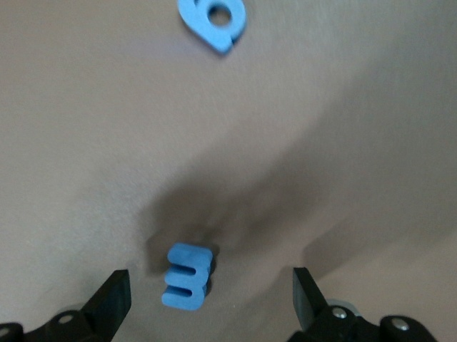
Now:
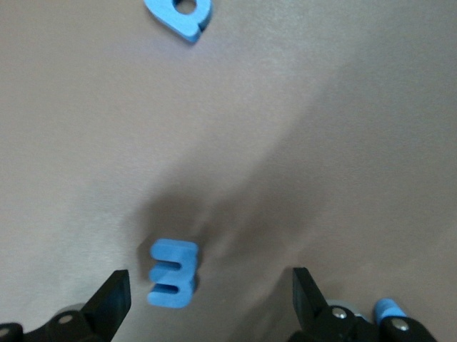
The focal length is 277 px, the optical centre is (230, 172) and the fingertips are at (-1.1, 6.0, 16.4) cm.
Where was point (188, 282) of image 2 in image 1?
[202, 286]
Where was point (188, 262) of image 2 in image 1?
[203, 267]
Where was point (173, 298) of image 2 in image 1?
[186, 300]
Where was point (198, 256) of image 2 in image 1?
[213, 262]
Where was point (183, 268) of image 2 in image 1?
[198, 274]
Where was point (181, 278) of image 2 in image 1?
[195, 282]
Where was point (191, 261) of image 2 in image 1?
[206, 267]
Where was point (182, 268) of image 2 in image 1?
[197, 273]
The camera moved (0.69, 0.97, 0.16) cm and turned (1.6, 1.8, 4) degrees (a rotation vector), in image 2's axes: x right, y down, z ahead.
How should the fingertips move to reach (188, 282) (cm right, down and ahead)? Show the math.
In image 1: (202, 286)
Lens distortion: small
Corrected for the turn = (202, 286) rotated by (-1.6, -1.8, -4) degrees = (201, 298)
Shift in y = 298 - 282 = 16 px
Pixels from centre = 298 - 172 = 126 px
Depth = (focal length * move down - pixels from centre * move ahead) / shift = (277 * 0.97 - 126 * 0.16) / 16 = (268.69 - 20.16) / 16 = 248.53 / 16 = 15.5 cm
Right of the camera = (x - centre x) * depth / focal length = (188 - 230) * 15.5 / 277 = -2.4 cm
Down from the camera = (y - centre y) * depth / focal length = (282 - 172) * 15.5 / 277 = 6.2 cm
Offset = (right, down, depth) - fingertips = (-2.4, 6.2, 15.5) - (-1.1, 6.0, 16.4) = (-1.3, 0.2, -0.9) cm
Is that point where the fingertips would close? yes
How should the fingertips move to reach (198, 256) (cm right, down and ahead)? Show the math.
In image 1: (213, 262)
Lens distortion: small
Corrected for the turn = (213, 262) rotated by (-1.6, -1.8, -4) degrees = (211, 272)
Shift in y = 272 - 256 = 16 px
Pixels from centre = 272 - 172 = 100 px
Depth = (focal length * move down - pixels from centre * move ahead) / shift = (277 * 0.97 - 100 * 0.16) / 16 = (268.69 - 16) / 16 = 252.69 / 16 = 15.8 cm
Right of the camera = (x - centre x) * depth / focal length = (198 - 230) * 15.8 / 277 = -1.8 cm
Down from the camera = (y - centre y) * depth / focal length = (256 - 172) * 15.8 / 277 = 4.8 cm
Offset = (right, down, depth) - fingertips = (-1.8, 4.8, 15.8) - (-1.1, 6.0, 16.4) = (-0.7, -1.2, -0.6) cm
Is that point where the fingertips would close? maybe
